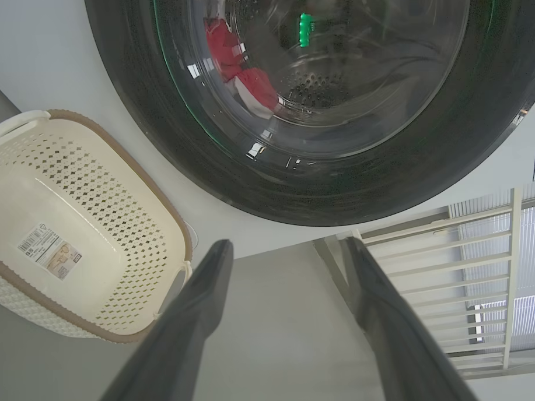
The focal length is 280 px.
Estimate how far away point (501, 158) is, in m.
0.39
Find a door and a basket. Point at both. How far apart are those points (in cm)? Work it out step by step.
Door: at (439, 154), depth ~ 35.3 cm
Basket: at (88, 171), depth ~ 44.0 cm
Gap across the image ~ 50.5 cm
Depth gap = 44.0 - 35.3 = 8.7 cm
Straight-line distance = sqrt(gap across the image**2 + depth gap**2) = sqrt(50.5**2 + 8.7**2) = 51.2 cm
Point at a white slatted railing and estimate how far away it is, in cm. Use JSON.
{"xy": [439, 271], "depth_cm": 174.9}
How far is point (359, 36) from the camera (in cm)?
37.1
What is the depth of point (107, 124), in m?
0.41
